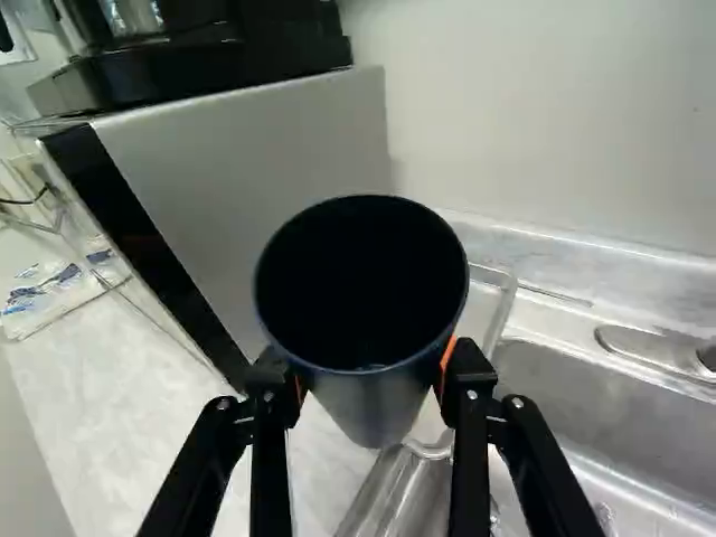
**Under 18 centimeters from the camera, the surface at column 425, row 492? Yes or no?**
no

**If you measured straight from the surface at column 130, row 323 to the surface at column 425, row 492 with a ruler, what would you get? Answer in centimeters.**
56.6 centimeters

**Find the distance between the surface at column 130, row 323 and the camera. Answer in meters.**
0.495 meters

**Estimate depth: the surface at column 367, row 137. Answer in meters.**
0.382 meters

